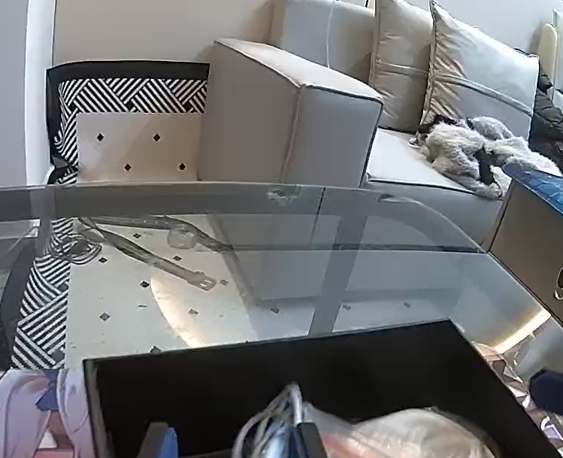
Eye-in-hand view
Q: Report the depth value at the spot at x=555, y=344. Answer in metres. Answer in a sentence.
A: The distance between the camera and the spot at x=555, y=344 comes out to 0.37 m.
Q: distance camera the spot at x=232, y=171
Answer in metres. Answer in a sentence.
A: From the viewpoint of this photo, the spot at x=232, y=171 is 1.22 m away.
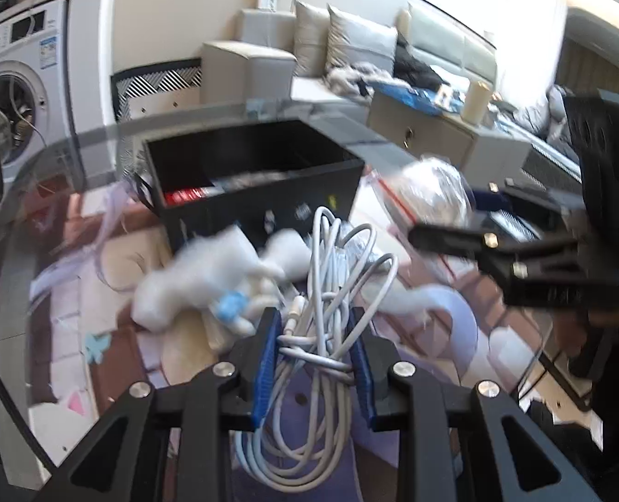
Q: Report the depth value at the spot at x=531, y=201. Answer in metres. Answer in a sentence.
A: The distance between the camera and the spot at x=531, y=201 comes out to 0.16 m.
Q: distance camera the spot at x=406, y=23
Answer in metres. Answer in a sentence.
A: From the viewpoint of this photo, the spot at x=406, y=23 is 1.50 m away.
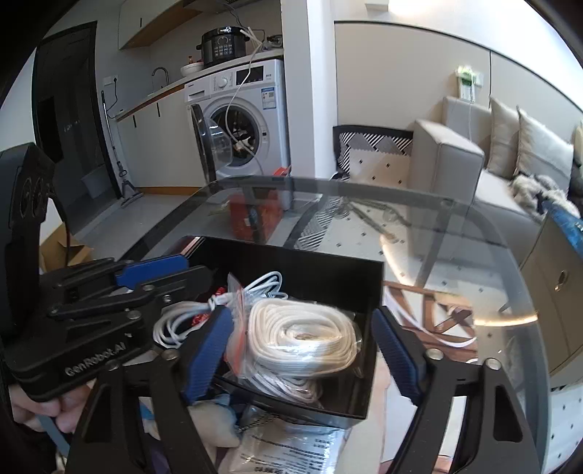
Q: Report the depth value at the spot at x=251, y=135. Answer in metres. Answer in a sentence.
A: The distance between the camera and the spot at x=251, y=135 comes out to 1.01 m.
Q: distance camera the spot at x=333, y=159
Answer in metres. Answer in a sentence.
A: From the viewpoint of this photo, the spot at x=333, y=159 is 1.38 m away.
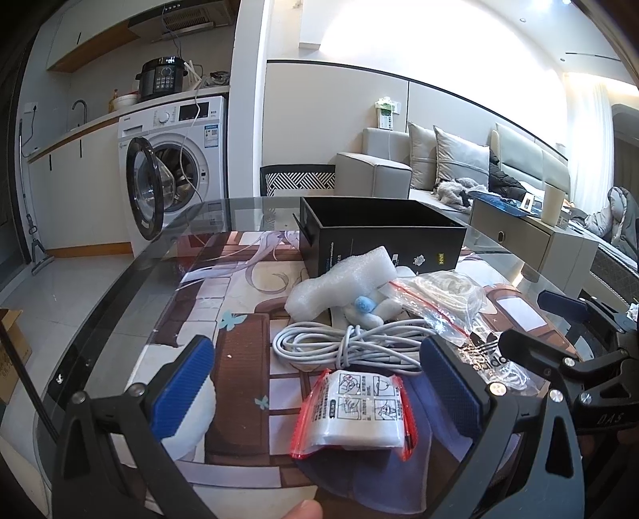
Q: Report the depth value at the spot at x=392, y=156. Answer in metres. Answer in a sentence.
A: The distance between the camera and the spot at x=392, y=156 comes out to 1.51 m.
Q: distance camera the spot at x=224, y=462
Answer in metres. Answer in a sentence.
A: From the viewpoint of this photo, the spot at x=224, y=462 is 0.10 m away.
